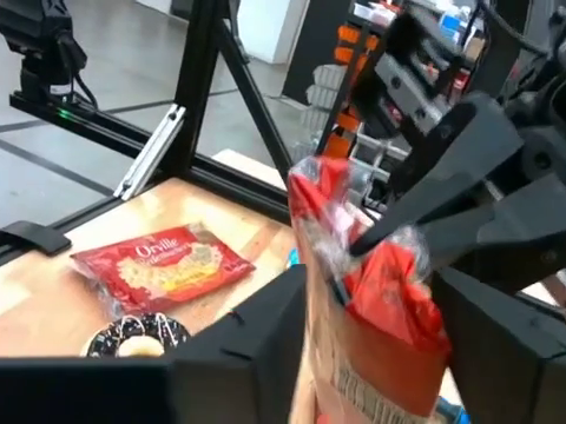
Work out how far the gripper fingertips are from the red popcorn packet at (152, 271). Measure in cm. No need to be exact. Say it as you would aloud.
Thirty-two centimetres
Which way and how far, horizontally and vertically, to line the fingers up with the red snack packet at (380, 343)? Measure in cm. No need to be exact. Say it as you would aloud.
Zero centimetres to the right; one centimetre down
